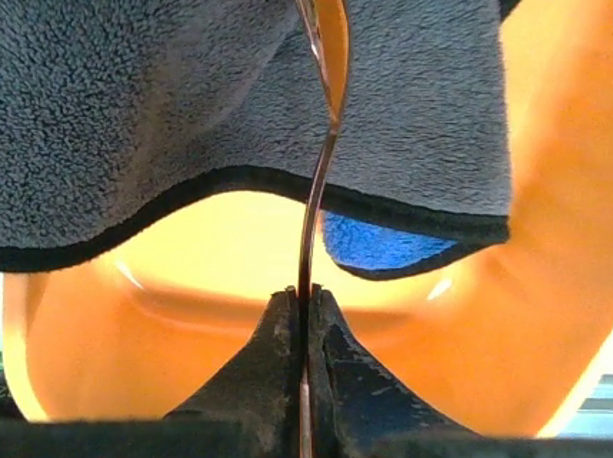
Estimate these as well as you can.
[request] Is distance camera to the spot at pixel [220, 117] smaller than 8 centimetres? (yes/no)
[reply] No
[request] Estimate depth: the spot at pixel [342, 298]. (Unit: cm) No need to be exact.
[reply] The camera is 22 centimetres from the spot at pixel [342, 298].
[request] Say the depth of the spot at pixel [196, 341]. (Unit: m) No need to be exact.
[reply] It's 0.21 metres away.
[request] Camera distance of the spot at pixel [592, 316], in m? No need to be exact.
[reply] Looks like 0.17 metres.
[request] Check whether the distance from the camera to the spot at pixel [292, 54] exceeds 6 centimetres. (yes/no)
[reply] Yes
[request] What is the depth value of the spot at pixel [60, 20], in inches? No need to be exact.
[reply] Maybe 4 inches.
